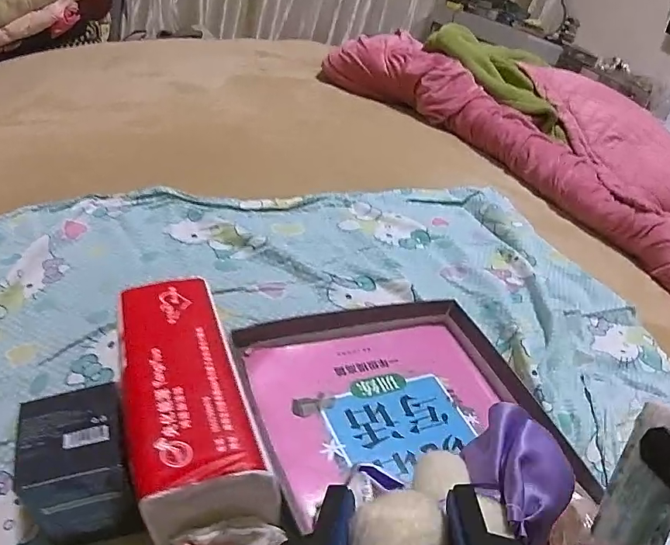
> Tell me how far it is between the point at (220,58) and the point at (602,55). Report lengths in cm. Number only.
218.9
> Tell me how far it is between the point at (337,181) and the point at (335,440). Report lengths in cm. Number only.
45.1
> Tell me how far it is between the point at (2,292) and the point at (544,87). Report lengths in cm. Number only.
119.7
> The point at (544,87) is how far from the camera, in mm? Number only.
1081
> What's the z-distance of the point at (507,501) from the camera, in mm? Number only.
118
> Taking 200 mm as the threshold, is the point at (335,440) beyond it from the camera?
Yes
